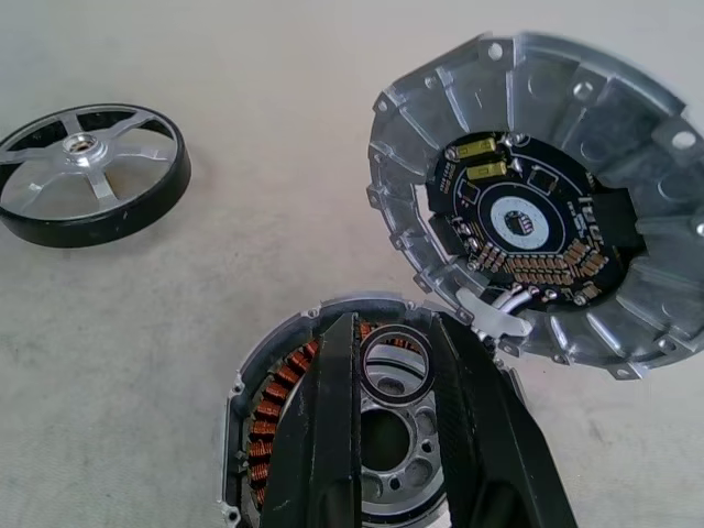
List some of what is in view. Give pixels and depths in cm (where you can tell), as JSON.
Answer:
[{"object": "small dark ring", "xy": [394, 364]}, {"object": "lid", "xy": [545, 221], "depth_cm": 9.7}]

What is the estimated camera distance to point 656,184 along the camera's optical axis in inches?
2.87

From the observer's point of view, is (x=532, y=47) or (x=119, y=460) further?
(x=119, y=460)

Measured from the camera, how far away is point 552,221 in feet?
0.314

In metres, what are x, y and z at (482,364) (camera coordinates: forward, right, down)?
(0.079, 0.024, 0.019)

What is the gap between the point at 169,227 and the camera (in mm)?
206

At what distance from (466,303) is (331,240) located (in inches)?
3.49

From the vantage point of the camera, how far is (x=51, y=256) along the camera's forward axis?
0.193 meters

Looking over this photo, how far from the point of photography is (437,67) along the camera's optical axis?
9.0 centimetres

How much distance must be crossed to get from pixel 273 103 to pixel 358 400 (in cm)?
23.9

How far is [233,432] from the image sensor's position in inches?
4.63

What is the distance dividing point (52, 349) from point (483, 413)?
0.541 feet

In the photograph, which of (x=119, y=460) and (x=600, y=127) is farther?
(x=119, y=460)

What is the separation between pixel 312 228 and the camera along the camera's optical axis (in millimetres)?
208

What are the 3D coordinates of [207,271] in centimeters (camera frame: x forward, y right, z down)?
(19.0, -6.1, 0.4)

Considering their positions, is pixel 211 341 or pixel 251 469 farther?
pixel 211 341

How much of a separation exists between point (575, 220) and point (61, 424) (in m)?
0.168

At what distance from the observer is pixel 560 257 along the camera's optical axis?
0.100 m
